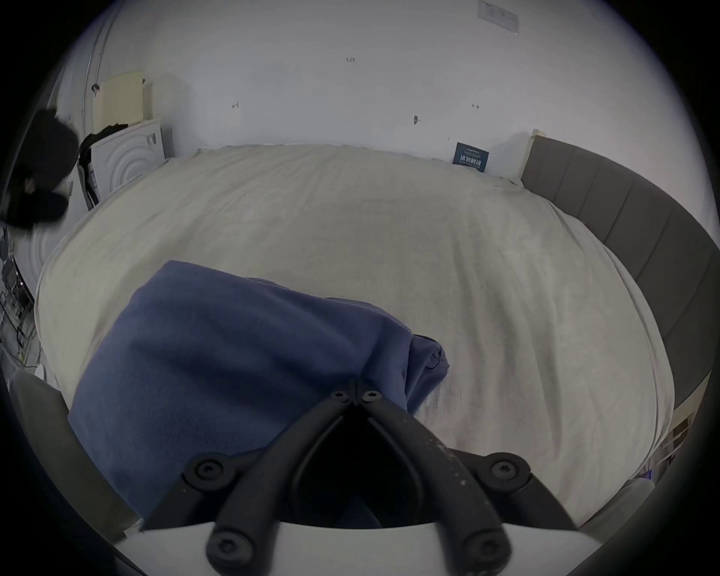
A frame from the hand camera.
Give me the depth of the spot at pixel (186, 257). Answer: 18.8 centimeters
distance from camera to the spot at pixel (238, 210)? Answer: 26.6 centimeters
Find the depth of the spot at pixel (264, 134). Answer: 88.2 centimeters
